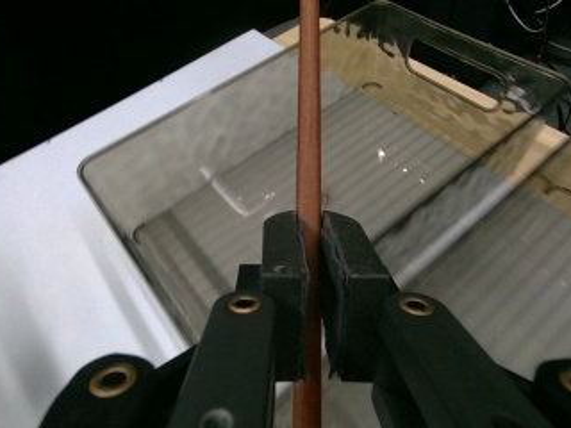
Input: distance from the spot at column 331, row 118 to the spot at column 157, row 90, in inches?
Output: They're about 7.1 inches apart.
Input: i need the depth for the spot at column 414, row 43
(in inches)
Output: I'd estimate 12.2 inches.
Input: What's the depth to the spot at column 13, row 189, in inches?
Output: I'd say 12.8 inches.
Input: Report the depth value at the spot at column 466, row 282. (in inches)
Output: It's about 9.6 inches away.
